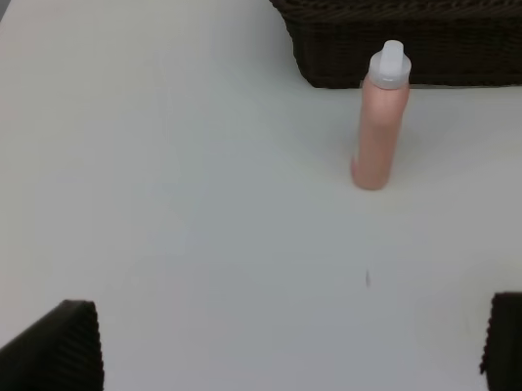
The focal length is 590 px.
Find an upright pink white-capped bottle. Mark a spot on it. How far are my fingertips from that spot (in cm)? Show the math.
Where the fingertips would meet: pixel (293, 315), depth ≈ 12.4 cm
Upright pink white-capped bottle: pixel (379, 123), depth ≈ 41.1 cm
Ahead = object depth − fingertip depth = 41.1 − 12.4 = 28.7 cm
Right of the fingertips ≈ 6.8 cm
Down from the fingertips ≈ -6.3 cm
Total distance = √(ahead² + right² + down²) = √(28.7² + 6.8² + (-6.3)²) = 30.2 cm
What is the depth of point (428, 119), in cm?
51.9
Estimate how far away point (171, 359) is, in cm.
37.6
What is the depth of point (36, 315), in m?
0.396
